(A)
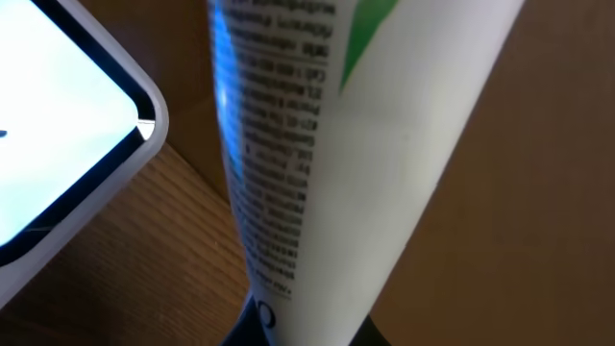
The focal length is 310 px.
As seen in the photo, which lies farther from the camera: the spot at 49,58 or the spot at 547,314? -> spot at 547,314
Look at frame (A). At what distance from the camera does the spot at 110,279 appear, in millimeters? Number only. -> 183
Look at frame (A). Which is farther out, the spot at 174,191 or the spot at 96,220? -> spot at 174,191
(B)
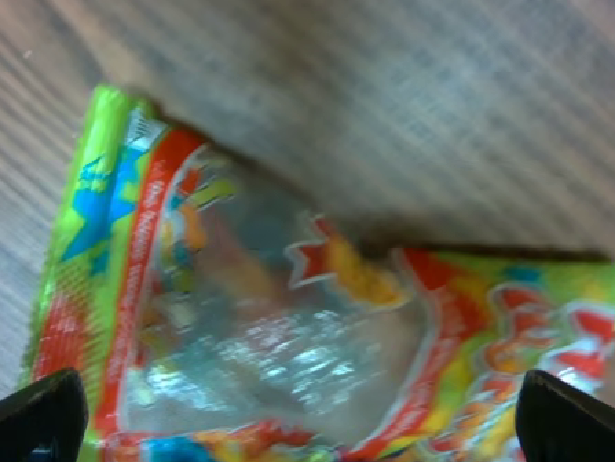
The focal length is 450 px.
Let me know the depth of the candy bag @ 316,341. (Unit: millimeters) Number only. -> 129
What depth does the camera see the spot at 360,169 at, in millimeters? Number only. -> 130
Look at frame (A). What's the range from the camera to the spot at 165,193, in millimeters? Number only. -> 227
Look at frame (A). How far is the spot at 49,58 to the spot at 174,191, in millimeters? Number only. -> 133
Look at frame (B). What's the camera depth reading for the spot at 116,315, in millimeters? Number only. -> 124
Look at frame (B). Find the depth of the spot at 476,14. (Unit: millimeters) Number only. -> 118
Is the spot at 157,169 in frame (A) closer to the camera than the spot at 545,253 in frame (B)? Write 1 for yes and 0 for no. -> 0
